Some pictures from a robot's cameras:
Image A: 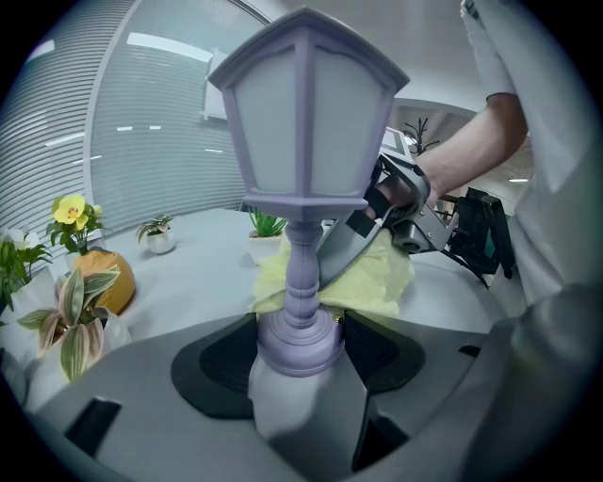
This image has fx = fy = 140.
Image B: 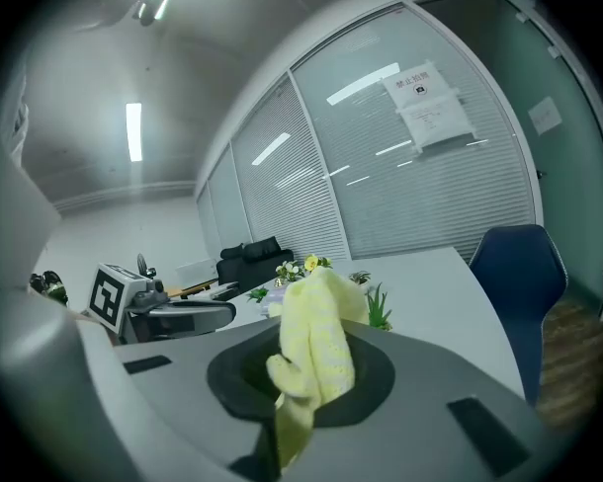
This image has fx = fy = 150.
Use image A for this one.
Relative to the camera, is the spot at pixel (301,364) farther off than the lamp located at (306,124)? Yes.
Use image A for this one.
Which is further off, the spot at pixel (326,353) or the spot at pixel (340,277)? That would be the spot at pixel (340,277).
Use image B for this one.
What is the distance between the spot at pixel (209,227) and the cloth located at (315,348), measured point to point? They're about 326.6 centimetres apart.
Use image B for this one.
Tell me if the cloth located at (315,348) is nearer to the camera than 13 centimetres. Yes.
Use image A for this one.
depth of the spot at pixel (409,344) It's roughly 4.2 centimetres from the lens.
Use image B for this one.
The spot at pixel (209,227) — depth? About 273.9 centimetres from the camera.
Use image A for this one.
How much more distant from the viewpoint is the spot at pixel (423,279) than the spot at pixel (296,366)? I'd say 11.3 centimetres.
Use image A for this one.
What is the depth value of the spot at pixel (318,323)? Roughly 8.5 centimetres.
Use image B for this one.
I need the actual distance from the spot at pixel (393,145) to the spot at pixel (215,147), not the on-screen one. roughly 244.0 centimetres
